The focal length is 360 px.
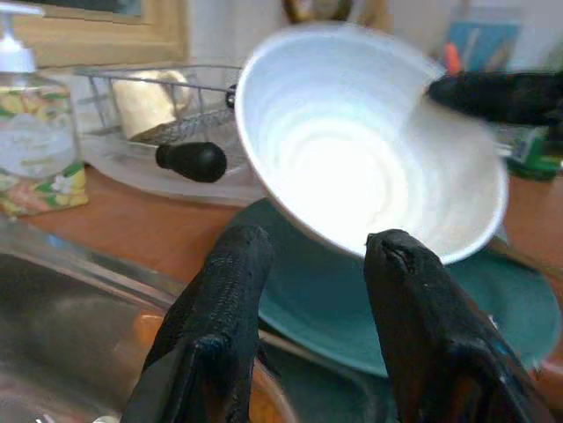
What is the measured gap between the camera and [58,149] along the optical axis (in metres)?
0.337

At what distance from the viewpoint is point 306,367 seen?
0.208 m

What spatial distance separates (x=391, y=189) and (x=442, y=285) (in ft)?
0.620

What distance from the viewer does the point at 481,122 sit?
0.739 ft

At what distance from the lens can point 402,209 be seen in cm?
24.2

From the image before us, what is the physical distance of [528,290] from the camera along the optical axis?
0.804ft

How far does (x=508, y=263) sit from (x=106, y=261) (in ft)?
1.041

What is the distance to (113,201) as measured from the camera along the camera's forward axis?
1.267 feet

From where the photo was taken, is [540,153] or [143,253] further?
[540,153]

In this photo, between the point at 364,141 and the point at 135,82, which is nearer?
the point at 364,141

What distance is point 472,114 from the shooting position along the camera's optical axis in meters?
0.223

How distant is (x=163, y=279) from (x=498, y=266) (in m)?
0.259

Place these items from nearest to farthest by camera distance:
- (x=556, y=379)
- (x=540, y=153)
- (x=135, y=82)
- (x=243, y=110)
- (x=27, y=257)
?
(x=243, y=110) → (x=556, y=379) → (x=27, y=257) → (x=135, y=82) → (x=540, y=153)

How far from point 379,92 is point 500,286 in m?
0.165

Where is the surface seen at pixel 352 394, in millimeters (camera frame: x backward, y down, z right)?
(-196, 101, 39)

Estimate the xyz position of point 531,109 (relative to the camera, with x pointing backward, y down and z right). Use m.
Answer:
(-0.203, -0.059, 0.145)

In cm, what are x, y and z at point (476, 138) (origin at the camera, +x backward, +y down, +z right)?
(-22.8, -4.7, 12.6)

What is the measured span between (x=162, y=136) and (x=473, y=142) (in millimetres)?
381

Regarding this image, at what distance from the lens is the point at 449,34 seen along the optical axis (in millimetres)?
638

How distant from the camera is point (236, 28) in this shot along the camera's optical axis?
767mm

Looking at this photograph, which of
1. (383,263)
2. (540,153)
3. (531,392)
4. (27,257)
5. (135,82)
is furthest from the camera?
(540,153)

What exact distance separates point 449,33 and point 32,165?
26.73 inches

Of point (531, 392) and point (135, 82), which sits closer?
point (531, 392)
